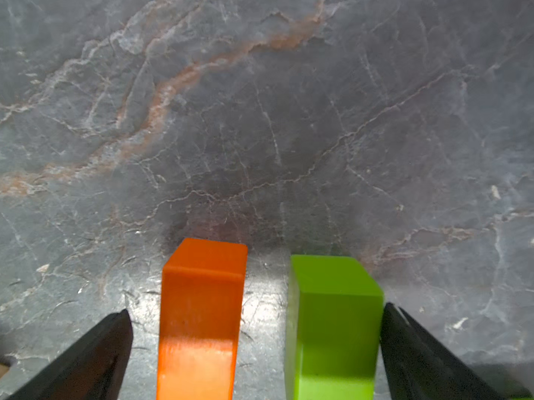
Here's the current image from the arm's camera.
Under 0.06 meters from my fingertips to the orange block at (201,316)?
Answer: Yes.
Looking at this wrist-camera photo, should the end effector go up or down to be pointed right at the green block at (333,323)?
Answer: Up.
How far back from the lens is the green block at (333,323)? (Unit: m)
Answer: 0.09 meters.
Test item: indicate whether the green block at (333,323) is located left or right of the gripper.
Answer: Right.
